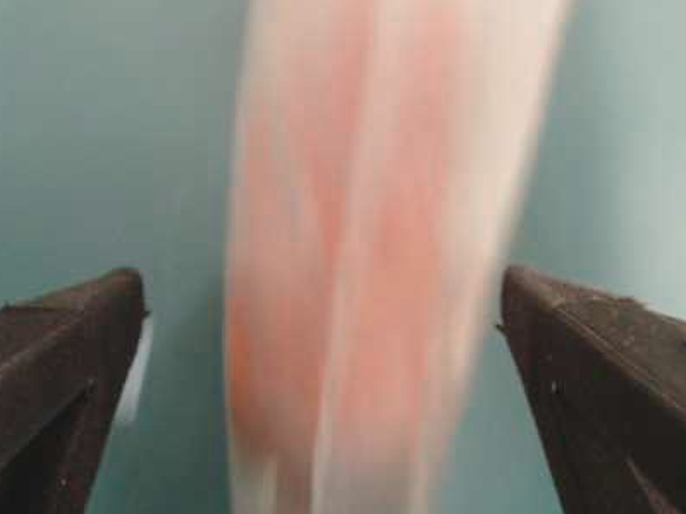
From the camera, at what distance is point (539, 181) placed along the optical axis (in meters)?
0.252

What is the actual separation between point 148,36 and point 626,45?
0.122 meters

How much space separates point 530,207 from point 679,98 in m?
0.051

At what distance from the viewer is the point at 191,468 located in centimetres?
21.5

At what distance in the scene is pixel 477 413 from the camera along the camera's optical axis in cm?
22.0

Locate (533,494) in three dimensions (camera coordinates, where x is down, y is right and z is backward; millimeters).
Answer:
(46, 37, -210)

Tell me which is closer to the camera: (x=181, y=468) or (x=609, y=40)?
(x=181, y=468)

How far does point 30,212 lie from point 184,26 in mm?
66

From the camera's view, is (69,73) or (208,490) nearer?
(208,490)

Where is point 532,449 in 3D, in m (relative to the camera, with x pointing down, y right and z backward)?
(0.038, 0.037, -0.216)

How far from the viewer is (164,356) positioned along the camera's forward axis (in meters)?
0.228

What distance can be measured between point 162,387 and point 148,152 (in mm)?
62

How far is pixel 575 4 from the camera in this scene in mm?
283

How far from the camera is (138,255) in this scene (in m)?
0.242

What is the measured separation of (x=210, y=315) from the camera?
0.234 meters

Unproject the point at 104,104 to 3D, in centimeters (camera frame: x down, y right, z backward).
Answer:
(-3.7, -5.8, -26.7)

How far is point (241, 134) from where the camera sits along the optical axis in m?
0.261

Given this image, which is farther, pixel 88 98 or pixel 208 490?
pixel 88 98

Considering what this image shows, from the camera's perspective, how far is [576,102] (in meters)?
0.265

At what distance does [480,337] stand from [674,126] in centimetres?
7.7

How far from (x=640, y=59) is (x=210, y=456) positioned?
0.477 feet
